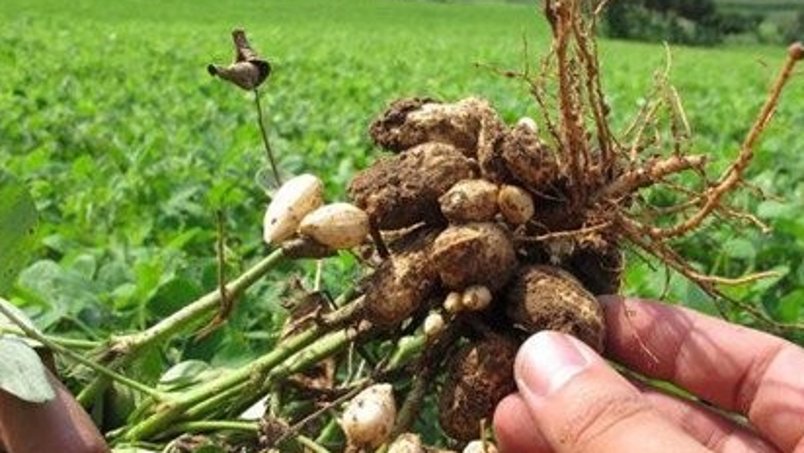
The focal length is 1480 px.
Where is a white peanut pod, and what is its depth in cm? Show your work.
Location: (336, 225)
Edge pixels: (299, 225), (369, 225)
Span in the image = 369 - 299 = 70 px
Actual span ≈ 1.8 cm
Depth = focal length × actual span / span in the image = 1480 × 1.8 / 70 = 38.1 cm
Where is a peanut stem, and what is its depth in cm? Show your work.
Location: (174, 323)
Edge pixels: (77, 399), (283, 254)
Span in the image = √((283 - 77)² + (399 - 254)²) = 252 px
Actual span ≈ 6.5 cm
Depth = focal length × actual span / span in the image = 1480 × 6.5 / 252 = 38.2 cm
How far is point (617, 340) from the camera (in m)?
0.40
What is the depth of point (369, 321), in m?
0.37
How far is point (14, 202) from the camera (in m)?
0.37
